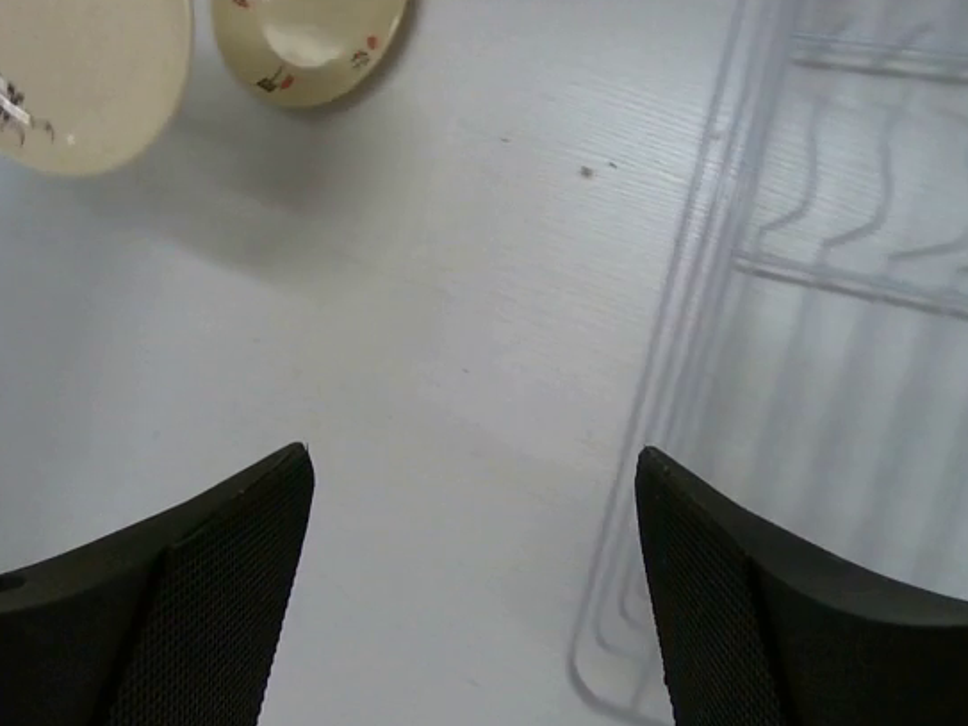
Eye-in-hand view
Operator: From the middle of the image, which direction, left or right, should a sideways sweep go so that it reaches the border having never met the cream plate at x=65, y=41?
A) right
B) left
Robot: A
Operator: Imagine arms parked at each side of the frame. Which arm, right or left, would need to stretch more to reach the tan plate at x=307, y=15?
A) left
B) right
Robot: B
